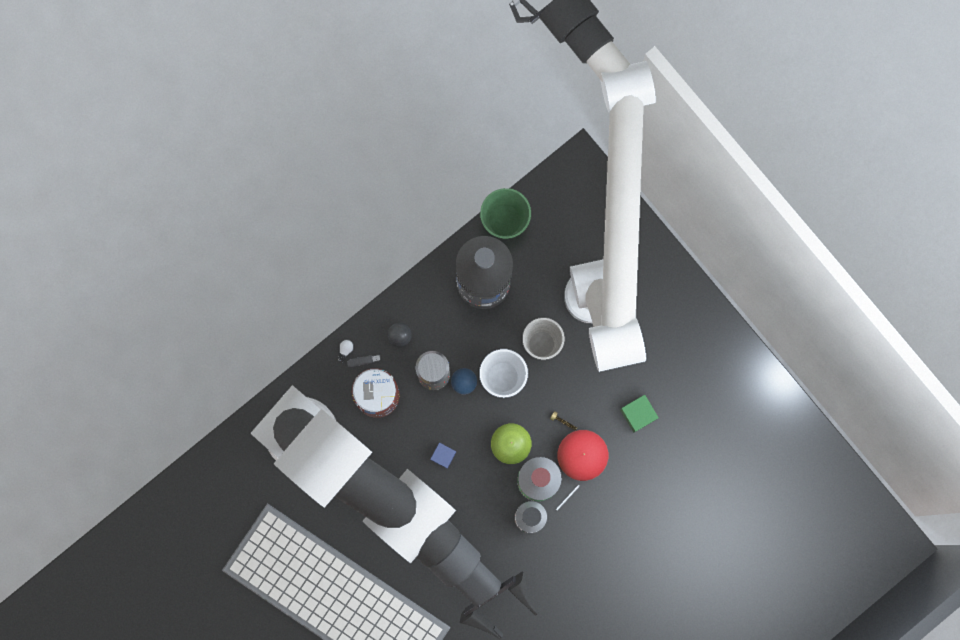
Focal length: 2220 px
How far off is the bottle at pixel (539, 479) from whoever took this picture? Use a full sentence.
The bottle at pixel (539, 479) is at a depth of 3.45 meters.
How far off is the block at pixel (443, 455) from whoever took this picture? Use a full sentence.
The block at pixel (443, 455) is at a depth of 3.59 meters.
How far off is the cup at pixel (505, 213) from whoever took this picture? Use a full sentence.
The cup at pixel (505, 213) is at a depth of 3.66 meters.
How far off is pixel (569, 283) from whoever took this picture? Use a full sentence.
Pixel (569, 283) is at a depth of 3.62 meters.
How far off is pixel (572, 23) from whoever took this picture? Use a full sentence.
Pixel (572, 23) is at a depth of 3.41 meters.
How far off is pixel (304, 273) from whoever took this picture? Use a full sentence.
Pixel (304, 273) is at a depth of 4.39 meters.
